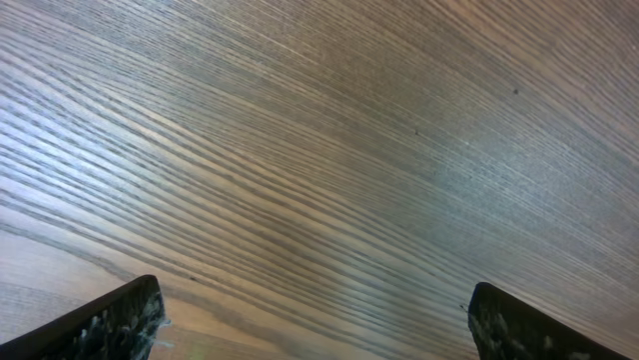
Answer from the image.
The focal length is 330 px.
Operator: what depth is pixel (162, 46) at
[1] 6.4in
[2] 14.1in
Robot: [1]
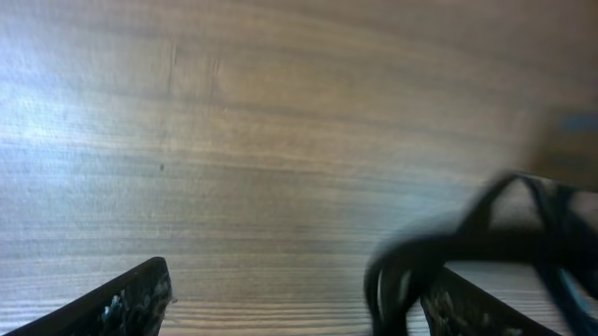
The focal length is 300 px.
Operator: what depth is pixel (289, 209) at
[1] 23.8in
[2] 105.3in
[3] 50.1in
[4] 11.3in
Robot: [4]
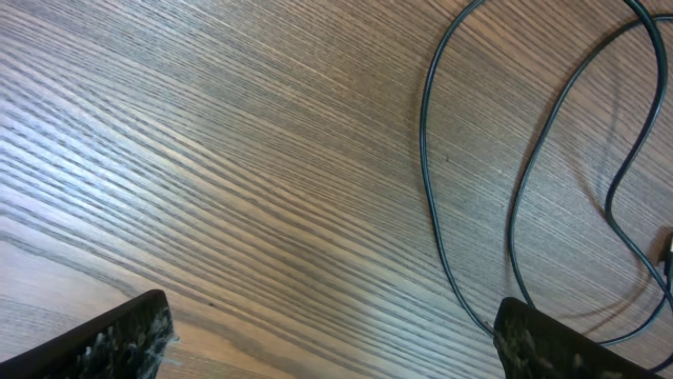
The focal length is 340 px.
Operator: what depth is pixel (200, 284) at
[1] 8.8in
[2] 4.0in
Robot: [1]
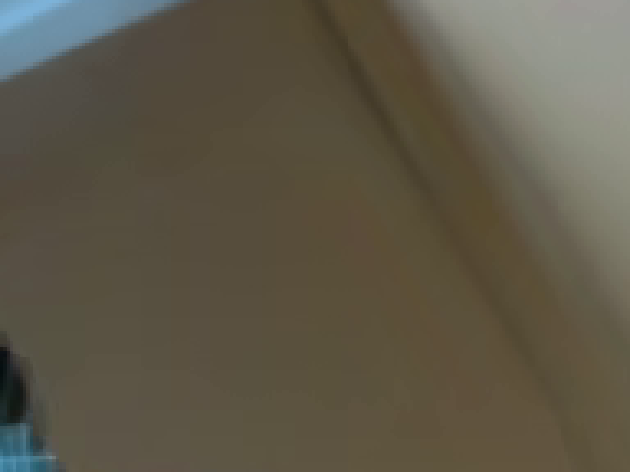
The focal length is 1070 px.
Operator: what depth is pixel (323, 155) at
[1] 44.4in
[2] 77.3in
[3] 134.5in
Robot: [1]
